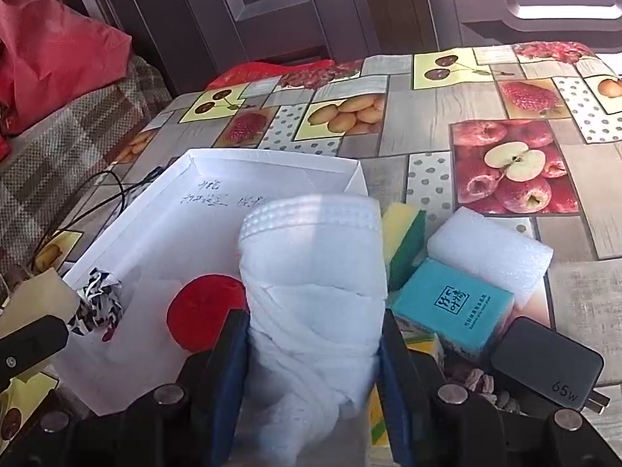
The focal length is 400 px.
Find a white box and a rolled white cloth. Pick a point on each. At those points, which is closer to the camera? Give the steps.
White box: at (269, 166), depth ≈ 44.6 cm
Rolled white cloth: at (307, 295), depth ≈ 9.8 cm
Depths: 9.8 < 44.6
Closer to the camera: rolled white cloth
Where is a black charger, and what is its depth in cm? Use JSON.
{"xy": [549, 370], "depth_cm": 18.1}
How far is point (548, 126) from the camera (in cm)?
39.4
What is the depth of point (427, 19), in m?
0.674
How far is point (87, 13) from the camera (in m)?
0.778
